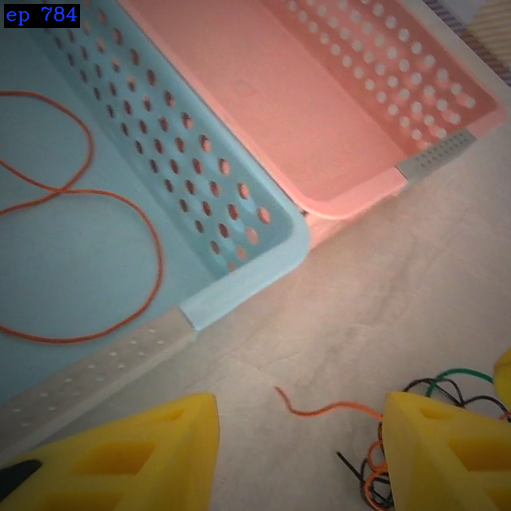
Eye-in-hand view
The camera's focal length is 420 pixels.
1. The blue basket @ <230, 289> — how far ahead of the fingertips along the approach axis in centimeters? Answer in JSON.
{"value_cm": 5.6}
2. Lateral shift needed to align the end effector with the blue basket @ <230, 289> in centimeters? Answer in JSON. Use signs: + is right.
{"right_cm": -2.3}
